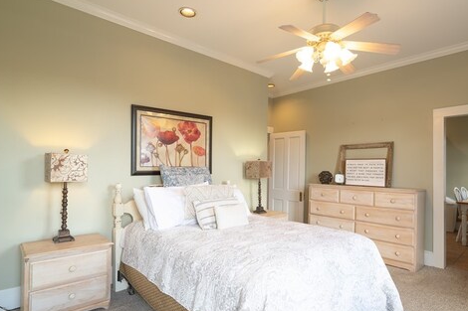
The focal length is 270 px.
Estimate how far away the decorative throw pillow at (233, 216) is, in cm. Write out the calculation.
Edge pixels: (215, 218), (247, 213)
True size ≈ 30.6 cm
Size in the image = √((247 - 215)² + (218 - 213)²) = 32 px
Distance from the camera = focal length × true size / size in the image = 270 × 30.6 / 32 = 258.2 cm
